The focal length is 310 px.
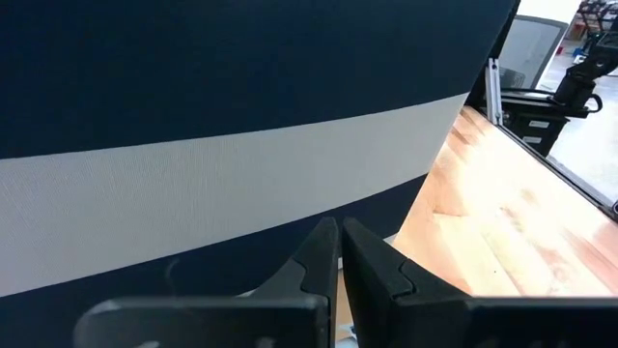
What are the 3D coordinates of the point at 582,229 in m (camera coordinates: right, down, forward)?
(0.313, 0.061, 0.357)

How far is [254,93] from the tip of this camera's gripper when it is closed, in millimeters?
60

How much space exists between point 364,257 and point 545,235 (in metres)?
0.364

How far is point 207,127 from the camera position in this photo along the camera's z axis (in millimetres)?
114

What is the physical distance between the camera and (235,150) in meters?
0.126

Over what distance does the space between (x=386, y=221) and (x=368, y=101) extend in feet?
0.385

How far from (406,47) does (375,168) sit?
0.231ft

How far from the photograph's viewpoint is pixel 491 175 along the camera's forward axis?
0.445 m

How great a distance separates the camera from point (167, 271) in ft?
0.480

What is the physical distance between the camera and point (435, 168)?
0.444 meters

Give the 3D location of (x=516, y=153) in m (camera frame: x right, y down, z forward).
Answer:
(0.343, -0.040, 0.520)

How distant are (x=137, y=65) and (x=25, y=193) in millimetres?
54

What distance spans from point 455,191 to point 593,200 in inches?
7.77

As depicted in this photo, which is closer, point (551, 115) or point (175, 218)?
point (175, 218)

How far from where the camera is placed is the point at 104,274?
13.0 centimetres

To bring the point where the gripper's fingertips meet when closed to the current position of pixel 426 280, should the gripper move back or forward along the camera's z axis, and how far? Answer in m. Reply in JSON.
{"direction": "back", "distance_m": 0.046}

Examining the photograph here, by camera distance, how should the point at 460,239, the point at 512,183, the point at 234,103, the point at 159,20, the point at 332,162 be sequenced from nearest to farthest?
the point at 159,20, the point at 234,103, the point at 332,162, the point at 460,239, the point at 512,183

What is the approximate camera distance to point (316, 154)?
0.501ft

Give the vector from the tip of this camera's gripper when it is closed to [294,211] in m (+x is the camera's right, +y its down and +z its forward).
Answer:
(-0.020, -0.001, 0.059)

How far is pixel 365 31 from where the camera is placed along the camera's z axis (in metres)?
0.127

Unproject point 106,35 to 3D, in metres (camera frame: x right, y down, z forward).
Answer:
(-0.056, -0.039, 0.085)

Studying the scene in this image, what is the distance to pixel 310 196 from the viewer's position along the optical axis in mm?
169

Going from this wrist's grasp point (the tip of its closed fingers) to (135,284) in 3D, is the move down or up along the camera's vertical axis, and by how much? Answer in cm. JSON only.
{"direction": "down", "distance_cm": 3.0}

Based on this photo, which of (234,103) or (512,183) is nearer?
(234,103)

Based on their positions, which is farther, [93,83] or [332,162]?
[332,162]

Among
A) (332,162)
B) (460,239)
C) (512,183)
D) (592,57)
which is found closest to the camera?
(332,162)

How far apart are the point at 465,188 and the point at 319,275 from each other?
0.396 metres
